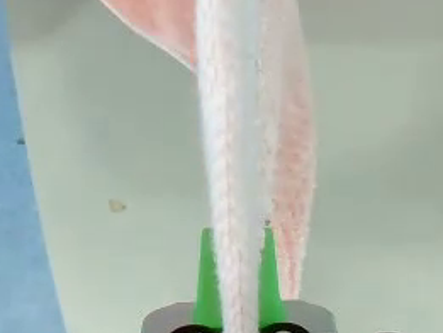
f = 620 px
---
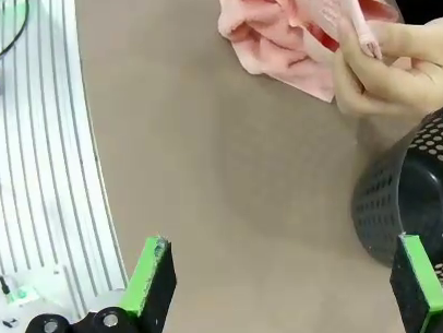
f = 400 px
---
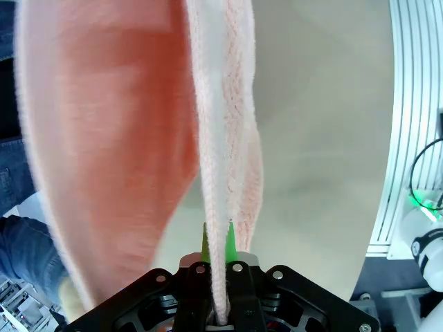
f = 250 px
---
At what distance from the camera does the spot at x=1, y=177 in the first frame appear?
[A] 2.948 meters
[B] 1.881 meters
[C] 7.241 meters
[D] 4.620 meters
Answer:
B
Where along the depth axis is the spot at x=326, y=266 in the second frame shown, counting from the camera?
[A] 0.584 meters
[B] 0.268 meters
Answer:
A
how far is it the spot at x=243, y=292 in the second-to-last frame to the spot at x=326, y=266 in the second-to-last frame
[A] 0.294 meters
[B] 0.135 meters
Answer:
B
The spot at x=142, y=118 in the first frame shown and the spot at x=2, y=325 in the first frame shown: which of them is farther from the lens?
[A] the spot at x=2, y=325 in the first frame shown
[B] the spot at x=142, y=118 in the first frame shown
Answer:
A
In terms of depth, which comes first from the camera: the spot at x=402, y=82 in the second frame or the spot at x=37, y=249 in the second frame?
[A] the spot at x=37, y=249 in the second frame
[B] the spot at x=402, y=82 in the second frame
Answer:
B
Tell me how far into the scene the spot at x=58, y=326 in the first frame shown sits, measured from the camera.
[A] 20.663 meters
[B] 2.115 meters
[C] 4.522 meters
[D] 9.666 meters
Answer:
B
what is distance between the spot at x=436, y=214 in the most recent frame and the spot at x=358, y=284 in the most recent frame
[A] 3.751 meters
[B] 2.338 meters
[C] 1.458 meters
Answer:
C
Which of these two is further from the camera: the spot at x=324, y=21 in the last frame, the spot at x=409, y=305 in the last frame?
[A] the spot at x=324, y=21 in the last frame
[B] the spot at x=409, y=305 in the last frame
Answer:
B
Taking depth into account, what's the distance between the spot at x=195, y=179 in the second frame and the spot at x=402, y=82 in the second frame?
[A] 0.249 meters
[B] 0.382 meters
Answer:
B
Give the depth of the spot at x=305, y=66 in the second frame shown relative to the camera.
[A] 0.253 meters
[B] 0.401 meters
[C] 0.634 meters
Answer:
C
